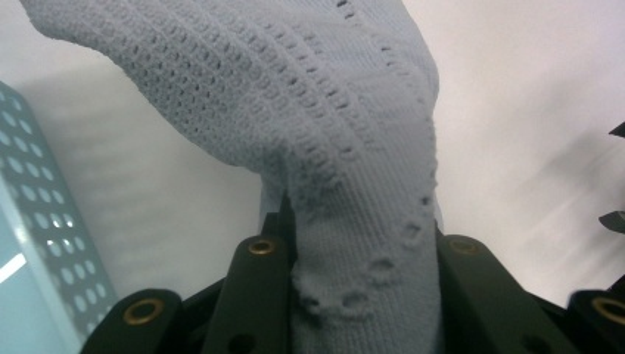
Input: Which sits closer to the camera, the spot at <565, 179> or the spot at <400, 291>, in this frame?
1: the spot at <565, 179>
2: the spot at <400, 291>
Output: 2
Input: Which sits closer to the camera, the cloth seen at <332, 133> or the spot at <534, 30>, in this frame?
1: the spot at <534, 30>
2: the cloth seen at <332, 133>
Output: 2
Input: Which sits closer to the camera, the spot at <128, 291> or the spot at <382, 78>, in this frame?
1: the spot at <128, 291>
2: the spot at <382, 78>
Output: 2
